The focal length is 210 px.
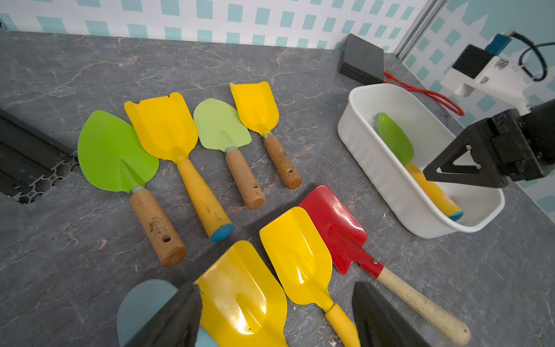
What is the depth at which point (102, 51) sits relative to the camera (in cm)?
33.0

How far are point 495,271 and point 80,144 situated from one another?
1.861 feet

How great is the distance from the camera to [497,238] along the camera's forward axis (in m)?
0.36

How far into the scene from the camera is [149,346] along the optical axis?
61 mm

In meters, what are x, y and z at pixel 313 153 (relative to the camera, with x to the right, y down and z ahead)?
(0.057, -0.029, 0.343)

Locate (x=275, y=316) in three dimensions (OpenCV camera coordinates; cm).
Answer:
(-0.2, 13.0, 20.9)

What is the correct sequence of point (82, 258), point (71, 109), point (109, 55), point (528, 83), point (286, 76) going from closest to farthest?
point (82, 258), point (528, 83), point (71, 109), point (109, 55), point (286, 76)

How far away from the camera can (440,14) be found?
0.61 m

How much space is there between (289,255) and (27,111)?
344mm

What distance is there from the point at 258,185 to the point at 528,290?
0.42 metres

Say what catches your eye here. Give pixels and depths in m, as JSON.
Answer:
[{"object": "storage box", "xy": [391, 191], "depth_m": 0.312}]

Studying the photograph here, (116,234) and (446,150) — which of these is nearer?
(116,234)

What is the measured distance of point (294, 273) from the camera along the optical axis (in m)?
0.23

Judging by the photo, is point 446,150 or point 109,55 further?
point 109,55

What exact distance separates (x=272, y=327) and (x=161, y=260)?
11.8cm

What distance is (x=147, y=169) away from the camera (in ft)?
0.82

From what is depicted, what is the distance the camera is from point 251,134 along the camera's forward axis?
12.89 inches

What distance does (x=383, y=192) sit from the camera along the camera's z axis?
32.5 centimetres
